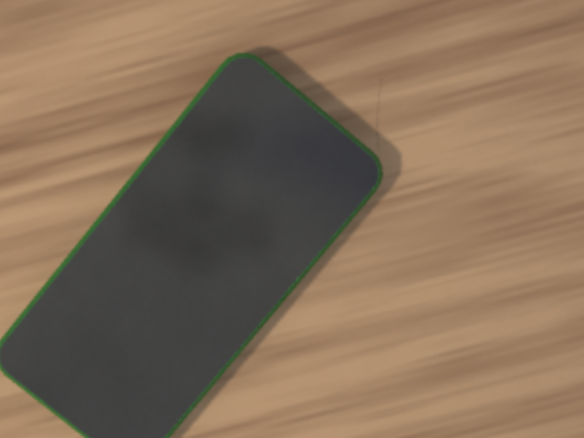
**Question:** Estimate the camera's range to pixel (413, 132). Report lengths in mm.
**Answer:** Around 378 millimetres.

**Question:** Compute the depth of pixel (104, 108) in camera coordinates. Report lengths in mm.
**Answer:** Around 368 millimetres.

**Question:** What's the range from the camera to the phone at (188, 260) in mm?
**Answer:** Around 367 millimetres.

